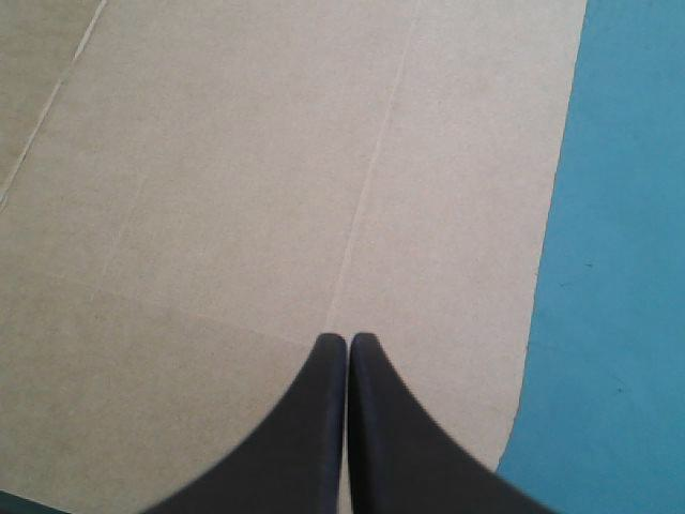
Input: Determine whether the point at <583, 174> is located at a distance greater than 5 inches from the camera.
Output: Yes
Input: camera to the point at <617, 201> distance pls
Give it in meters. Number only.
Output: 0.293
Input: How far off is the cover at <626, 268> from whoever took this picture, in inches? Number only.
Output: 11.1
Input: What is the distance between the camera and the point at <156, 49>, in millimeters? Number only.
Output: 315
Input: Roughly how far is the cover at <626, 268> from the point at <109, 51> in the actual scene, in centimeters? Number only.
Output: 31.5
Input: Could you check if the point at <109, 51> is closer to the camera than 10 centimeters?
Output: No
